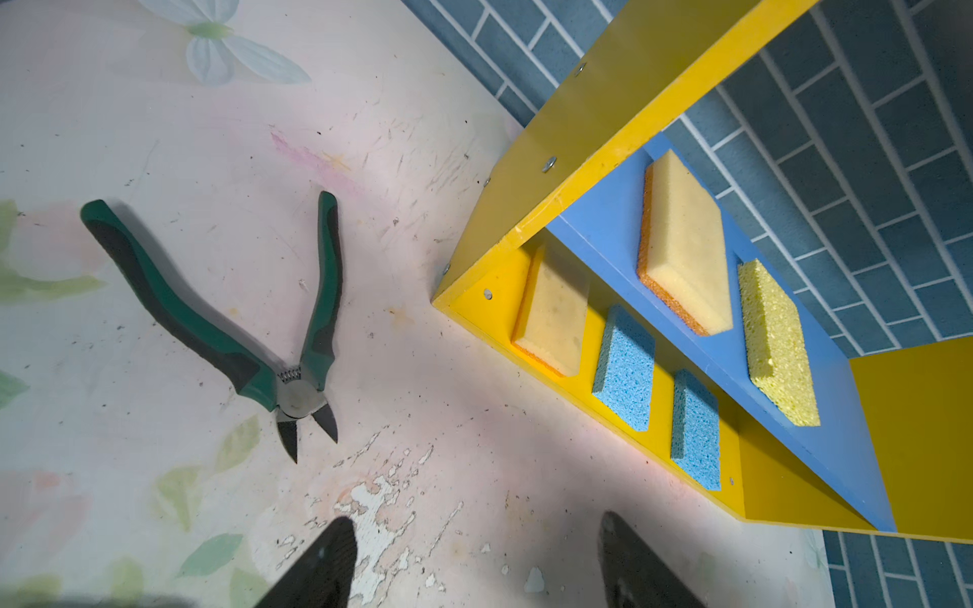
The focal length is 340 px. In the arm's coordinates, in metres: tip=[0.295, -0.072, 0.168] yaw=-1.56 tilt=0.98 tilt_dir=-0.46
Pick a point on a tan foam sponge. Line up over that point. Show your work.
Tan foam sponge: pixel (684, 273)
Going straight down, the gripper lands at: (330, 500)
Offset right in the image ≈ 0.147 m
Offset up in the image ≈ 0.116 m
Image right, in the arm's axes = (cos(yaw), sin(yaw)) = (cos(-1.56), sin(-1.56)) = (0.011, -1.000)
Image up, in the arm's axes = (-sin(yaw), cos(yaw)) = (1.000, 0.011)
Move = offset right × image right + offset up × image up = 0.147 × (0.011, -1.000) + 0.116 × (1.000, 0.011) = (0.118, -0.146) m
New position = tip + move = (0.295, -0.072) + (0.118, -0.146) = (0.413, -0.218) m
Distance to move = √(0.118² + (-0.146)²) = 0.188 m
Lined up to begin with (within 0.02 m)? 0.188 ≥ 0.02, so no
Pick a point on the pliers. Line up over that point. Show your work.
Pliers: pixel (289, 393)
Going straight down, the gripper lands at: (330, 500)
Offset right in the image ≈ -0.035 m
Offset up in the image ≈ 0.057 m
Image right, in the arm's axes = (cos(yaw), sin(yaw)) = (cos(-1.56), sin(-1.56)) = (0.011, -1.000)
Image up, in the arm's axes = (-sin(yaw), cos(yaw)) = (1.000, 0.011)
Move = offset right × image right + offset up × image up = -0.035 × (0.011, -1.000) + 0.057 × (1.000, 0.011) = (0.057, 0.036) m
New position = tip + move = (0.295, -0.072) + (0.057, 0.036) = (0.352, -0.036) m
Distance to move = √(0.057² + 0.036²) = 0.067 m
Lined up to begin with (within 0.02 m)? 0.067 ≥ 0.02, so no
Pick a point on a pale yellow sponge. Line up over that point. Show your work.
Pale yellow sponge: pixel (778, 364)
Going straight down, the gripper lands at: (330, 500)
Offset right in the image ≈ 0.278 m
Offset up in the image ≈ 0.084 m
Image right, in the arm's axes = (cos(yaw), sin(yaw)) = (cos(-1.56), sin(-1.56)) = (0.011, -1.000)
Image up, in the arm's axes = (-sin(yaw), cos(yaw)) = (1.000, 0.011)
Move = offset right × image right + offset up × image up = 0.278 × (0.011, -1.000) + 0.084 × (1.000, 0.011) = (0.087, -0.277) m
New position = tip + move = (0.295, -0.072) + (0.087, -0.277) = (0.382, -0.349) m
Distance to move = √(0.087² + (-0.277)²) = 0.290 m
Lined up to begin with (within 0.02 m)? 0.290 ≥ 0.02, so no
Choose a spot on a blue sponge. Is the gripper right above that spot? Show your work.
Blue sponge: pixel (626, 359)
Going straight down, the gripper lands at: (330, 500)
Offset right in the image ≈ 0.294 m
Offset up in the image ≈ 0.123 m
Image right, in the arm's axes = (cos(yaw), sin(yaw)) = (cos(-1.56), sin(-1.56)) = (0.011, -1.000)
Image up, in the arm's axes = (-sin(yaw), cos(yaw)) = (1.000, 0.011)
Move = offset right × image right + offset up × image up = 0.294 × (0.011, -1.000) + 0.123 × (1.000, 0.011) = (0.126, -0.293) m
New position = tip + move = (0.295, -0.072) + (0.126, -0.293) = (0.421, -0.365) m
Distance to move = √(0.126² + (-0.293)²) = 0.319 m
Lined up (within 0.02 m)? 0.319 ≥ 0.02, so no
